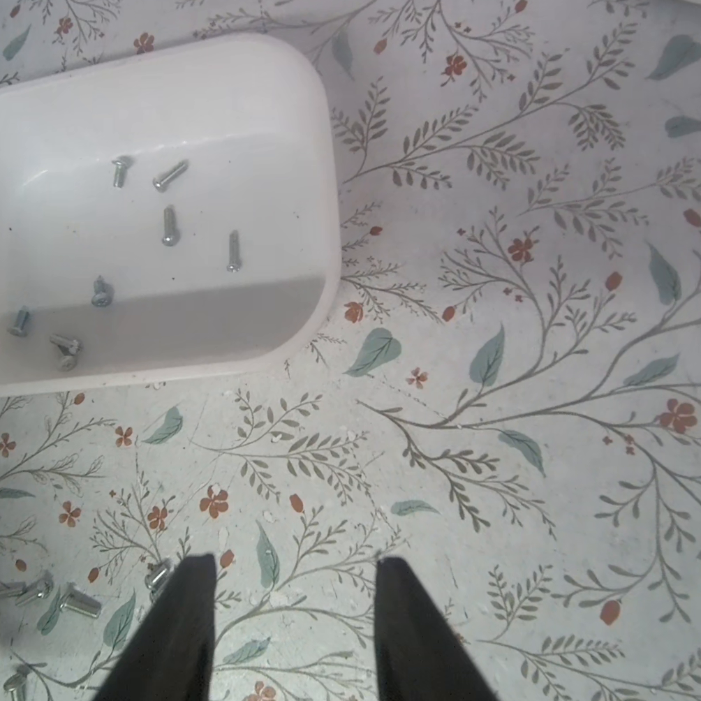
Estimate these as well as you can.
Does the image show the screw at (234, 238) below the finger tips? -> No.
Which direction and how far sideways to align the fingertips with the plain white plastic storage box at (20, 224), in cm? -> The off-center distance of the plain white plastic storage box at (20, 224) from the gripper centerline is 19.1 cm to the left.
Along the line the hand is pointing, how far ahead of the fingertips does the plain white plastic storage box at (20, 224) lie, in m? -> Along the gripper's pointing direction, the plain white plastic storage box at (20, 224) lies ahead of the fingertips by 0.256 m.
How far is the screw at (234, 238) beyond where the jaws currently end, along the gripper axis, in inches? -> The along-axis distance from the fingertips to the screw at (234, 238) works out to 8.6 in.
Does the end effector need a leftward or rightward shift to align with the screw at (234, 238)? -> To center on the screw at (234, 238), the arm must translate left.
